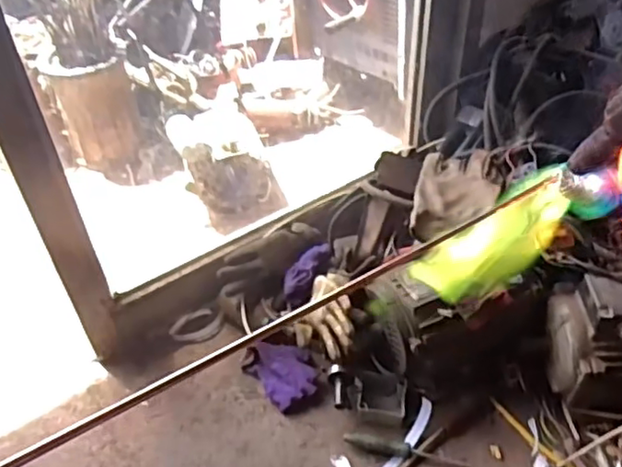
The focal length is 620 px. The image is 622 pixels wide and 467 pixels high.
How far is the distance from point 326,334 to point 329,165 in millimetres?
601

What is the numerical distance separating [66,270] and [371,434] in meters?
0.51

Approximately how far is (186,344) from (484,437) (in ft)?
1.70

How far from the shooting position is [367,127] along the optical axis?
5.008ft

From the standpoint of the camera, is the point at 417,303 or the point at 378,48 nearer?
the point at 417,303

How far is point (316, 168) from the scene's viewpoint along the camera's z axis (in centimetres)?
146.6

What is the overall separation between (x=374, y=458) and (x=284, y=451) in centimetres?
13.5

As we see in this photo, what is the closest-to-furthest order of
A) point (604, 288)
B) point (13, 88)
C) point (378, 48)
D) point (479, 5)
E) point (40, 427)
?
1. point (13, 88)
2. point (604, 288)
3. point (40, 427)
4. point (479, 5)
5. point (378, 48)

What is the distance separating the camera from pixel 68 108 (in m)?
1.39

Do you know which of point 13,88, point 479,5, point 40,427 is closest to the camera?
point 13,88

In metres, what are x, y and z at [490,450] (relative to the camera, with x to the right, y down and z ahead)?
(0.269, 0.325, 0.923)

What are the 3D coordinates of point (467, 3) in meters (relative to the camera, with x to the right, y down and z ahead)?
(0.270, -0.396, 1.063)

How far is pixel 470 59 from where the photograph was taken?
1124 mm

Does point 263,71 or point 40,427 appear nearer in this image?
point 40,427

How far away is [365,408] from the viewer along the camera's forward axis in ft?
3.17

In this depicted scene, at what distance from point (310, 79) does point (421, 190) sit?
0.78 metres

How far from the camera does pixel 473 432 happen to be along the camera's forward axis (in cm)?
94.3

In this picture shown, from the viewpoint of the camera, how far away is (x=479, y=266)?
1.027ft

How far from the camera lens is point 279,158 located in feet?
4.77

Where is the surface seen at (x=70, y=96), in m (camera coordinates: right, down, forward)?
(-0.538, -0.306, 1.382)

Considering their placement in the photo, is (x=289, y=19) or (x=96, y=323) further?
(x=289, y=19)

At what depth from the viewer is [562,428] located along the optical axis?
0.93 m

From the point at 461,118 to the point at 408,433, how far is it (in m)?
0.59
